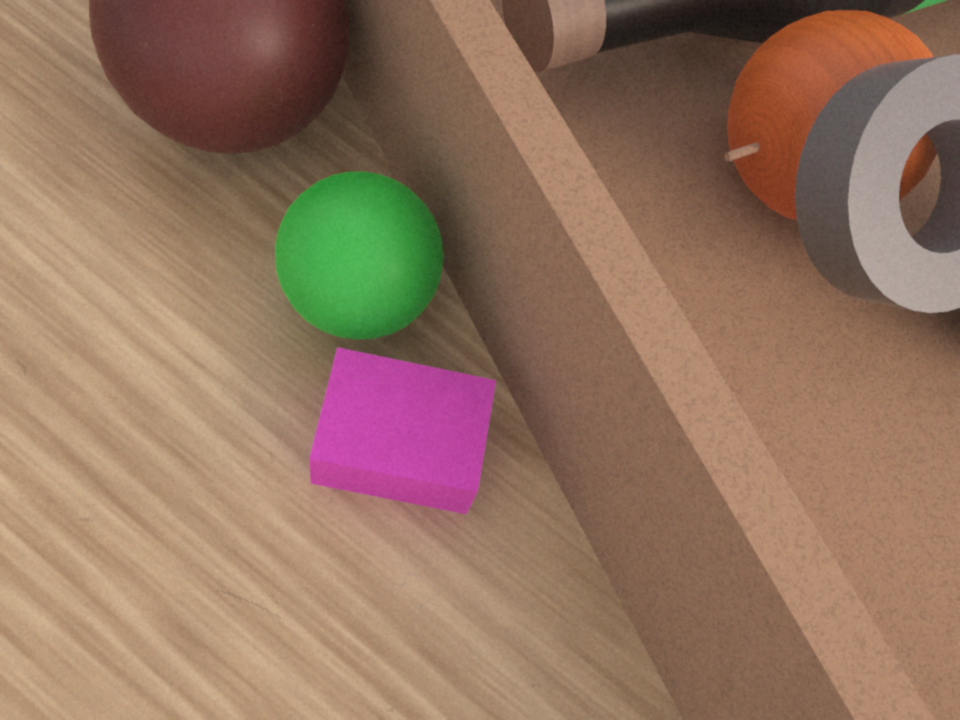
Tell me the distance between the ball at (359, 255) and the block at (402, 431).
Approx. 43 millimeters.

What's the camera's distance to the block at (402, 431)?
Approx. 224 millimeters.

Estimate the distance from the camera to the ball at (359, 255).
Approx. 220 millimeters.

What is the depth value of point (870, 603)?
Approx. 241 millimeters.

